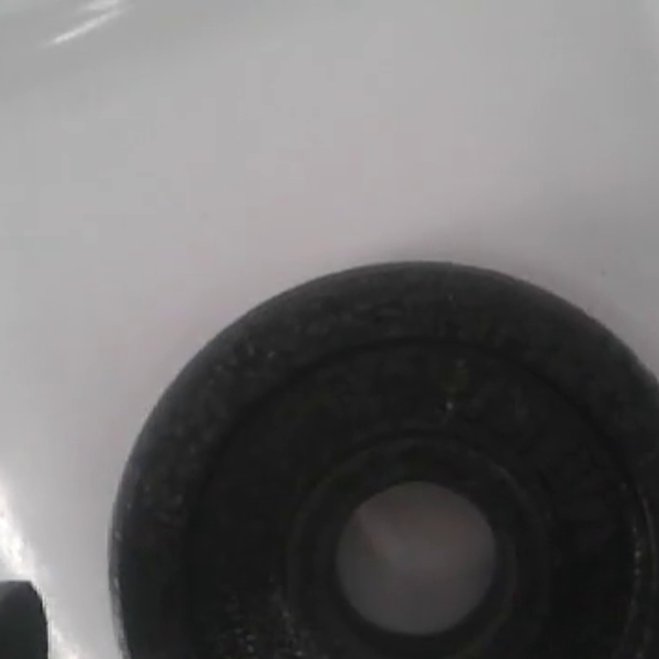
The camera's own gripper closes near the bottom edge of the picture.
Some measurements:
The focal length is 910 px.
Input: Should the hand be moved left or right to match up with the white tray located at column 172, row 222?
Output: left
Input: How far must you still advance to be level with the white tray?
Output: 6.1 centimeters
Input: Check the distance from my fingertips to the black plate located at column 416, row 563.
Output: 3.1 centimeters
